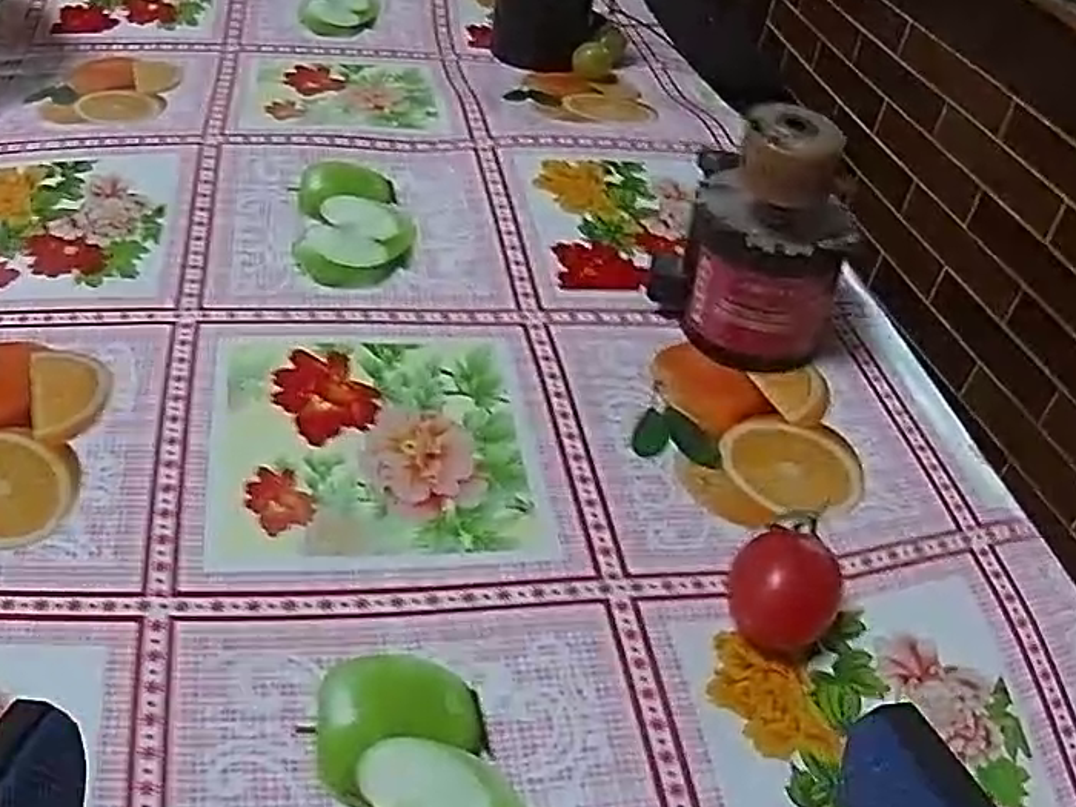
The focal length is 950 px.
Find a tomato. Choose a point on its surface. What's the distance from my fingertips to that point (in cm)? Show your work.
Where the fingertips would meet: at (467, 700), depth: about 12.9 cm
Tomato: at (780, 586), depth: about 23.6 cm
Forward = object depth - fingertip depth = 23.6 - 12.9 = 10.7 cm
Right of the fingertips: about 8.3 cm
Down from the fingertips: about 0.2 cm
Total distance = sqrt(forward^2 + right^2 + down^2) = sqrt(10.7^2 + 8.3^2 + 0.2^2) = 13.5 cm
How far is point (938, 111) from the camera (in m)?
0.904
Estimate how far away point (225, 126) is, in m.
0.409
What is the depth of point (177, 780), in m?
0.200
